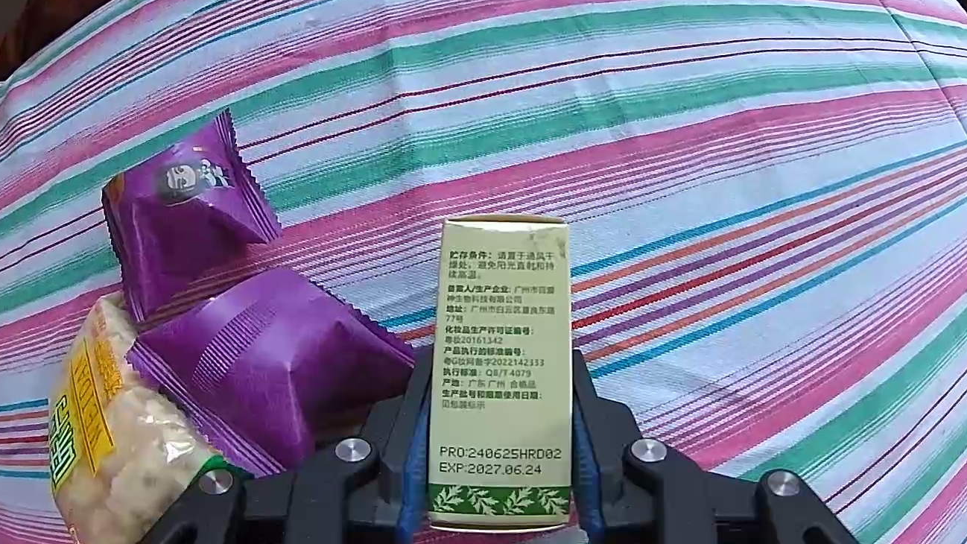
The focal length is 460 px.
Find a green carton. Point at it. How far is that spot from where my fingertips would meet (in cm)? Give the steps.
Where the fingertips would meet: at (503, 367), depth ≈ 12.9 cm
Green carton: at (502, 378), depth ≈ 9.4 cm
Forward = object depth − fingertip depth = 9.4 − 12.9 = -3.5 cm
Right of the fingertips ≈ 0.0 cm
Down from the fingertips ≈ -0.8 cm
Total distance = √(forward² + right² + down²) = √((-3.5)² + 0.0² + (-0.8)²) = 3.6 cm
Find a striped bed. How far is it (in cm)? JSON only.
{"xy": [733, 95], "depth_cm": 16.2}
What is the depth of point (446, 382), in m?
0.094
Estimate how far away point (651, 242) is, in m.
0.139
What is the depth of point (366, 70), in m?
0.163
